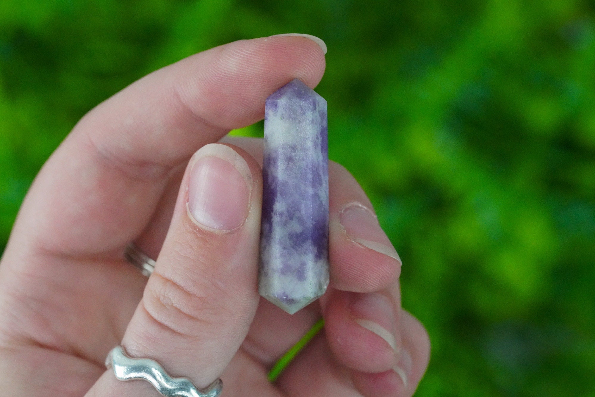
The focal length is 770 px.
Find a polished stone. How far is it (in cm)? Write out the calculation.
Pixel: (294, 198)
Endpoints: (292, 312), (296, 78)
Size in pixels = √((296 − 292)² + (312 − 78)²) = 234 px
Actual size ≈ 4.0 cm
Depth = focal length × actual size / size in pixels = 770 × 4.0 / 234 = 13.2 cm
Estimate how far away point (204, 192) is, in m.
0.123
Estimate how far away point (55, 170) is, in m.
0.159
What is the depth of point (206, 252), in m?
0.124
